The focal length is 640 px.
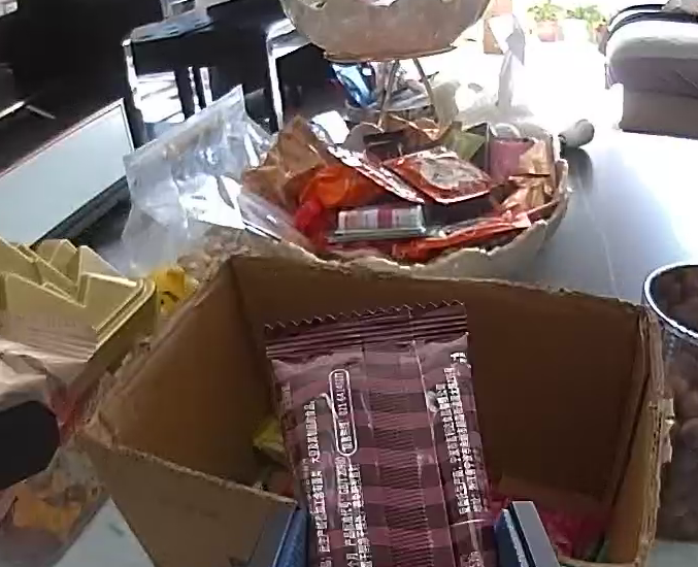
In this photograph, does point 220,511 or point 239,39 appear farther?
point 239,39

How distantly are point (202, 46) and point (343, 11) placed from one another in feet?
5.545

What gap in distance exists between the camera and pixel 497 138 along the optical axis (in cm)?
57.7

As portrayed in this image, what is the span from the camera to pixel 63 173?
1.477 meters

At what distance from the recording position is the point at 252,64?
6.536 ft

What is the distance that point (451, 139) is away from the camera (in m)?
0.605

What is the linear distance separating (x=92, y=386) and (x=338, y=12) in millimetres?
345

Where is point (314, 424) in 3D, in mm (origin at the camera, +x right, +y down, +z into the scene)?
(-7, 28, 127)

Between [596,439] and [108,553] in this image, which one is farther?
[108,553]

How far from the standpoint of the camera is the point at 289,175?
0.565 meters

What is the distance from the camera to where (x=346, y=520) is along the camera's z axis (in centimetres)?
11.3

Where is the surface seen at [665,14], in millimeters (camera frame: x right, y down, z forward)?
(1013, -916, 1780)

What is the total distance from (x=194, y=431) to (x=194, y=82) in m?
1.967

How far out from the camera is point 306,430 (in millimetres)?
127

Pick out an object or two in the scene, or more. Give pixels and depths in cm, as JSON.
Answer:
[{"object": "dark red striped packet", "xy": [394, 515], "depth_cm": 11.3}]

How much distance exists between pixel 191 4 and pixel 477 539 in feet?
5.844

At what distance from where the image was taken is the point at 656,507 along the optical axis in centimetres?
18.3

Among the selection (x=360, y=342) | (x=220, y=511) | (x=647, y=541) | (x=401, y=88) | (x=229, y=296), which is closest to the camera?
(x=360, y=342)
